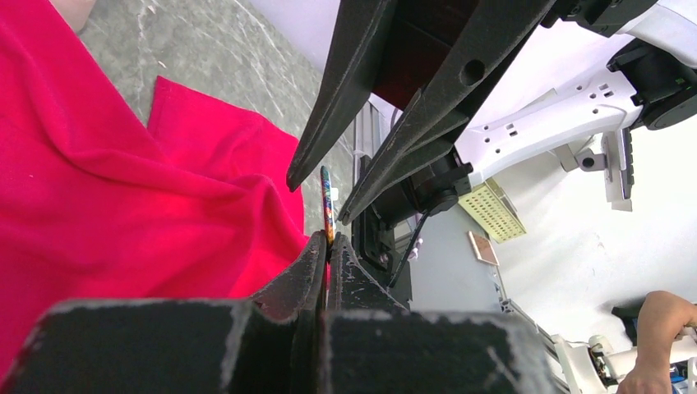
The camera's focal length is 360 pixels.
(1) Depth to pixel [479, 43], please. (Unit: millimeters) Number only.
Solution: 127
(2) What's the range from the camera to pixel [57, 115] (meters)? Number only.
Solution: 0.221
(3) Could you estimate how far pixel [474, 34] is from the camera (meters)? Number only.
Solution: 0.126
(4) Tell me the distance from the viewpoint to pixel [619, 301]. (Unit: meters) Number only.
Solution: 1.874
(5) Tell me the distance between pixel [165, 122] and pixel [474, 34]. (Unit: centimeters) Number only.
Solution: 27.6
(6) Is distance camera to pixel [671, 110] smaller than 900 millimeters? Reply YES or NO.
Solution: YES
